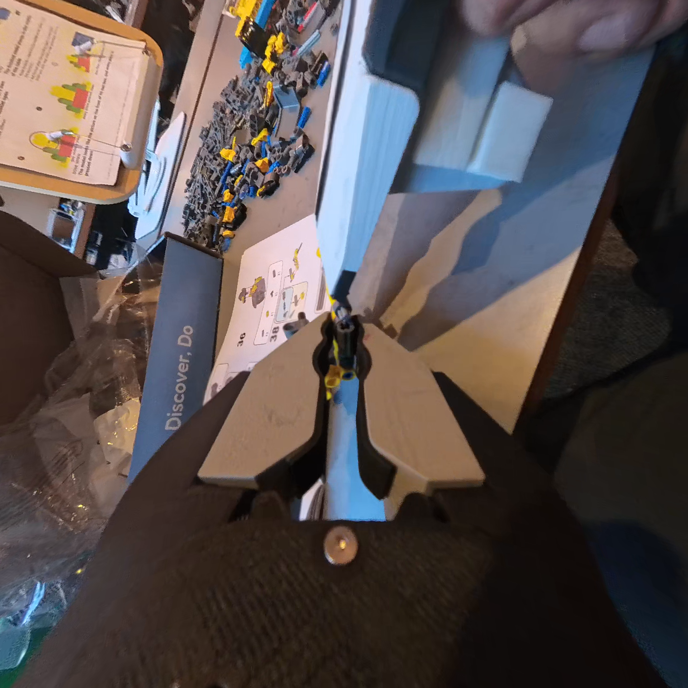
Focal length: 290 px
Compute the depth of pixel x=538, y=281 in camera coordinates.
~114 millimeters

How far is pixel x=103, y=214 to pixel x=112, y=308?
~1742 millimeters

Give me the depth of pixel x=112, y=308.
~243 millimeters

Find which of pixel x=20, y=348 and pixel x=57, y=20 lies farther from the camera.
Pixel x=57, y=20

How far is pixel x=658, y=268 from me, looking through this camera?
~185 millimeters

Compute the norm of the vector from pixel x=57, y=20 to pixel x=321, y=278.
~652 millimeters

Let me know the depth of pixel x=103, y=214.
~1483 millimeters

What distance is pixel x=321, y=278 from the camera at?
~197 millimeters

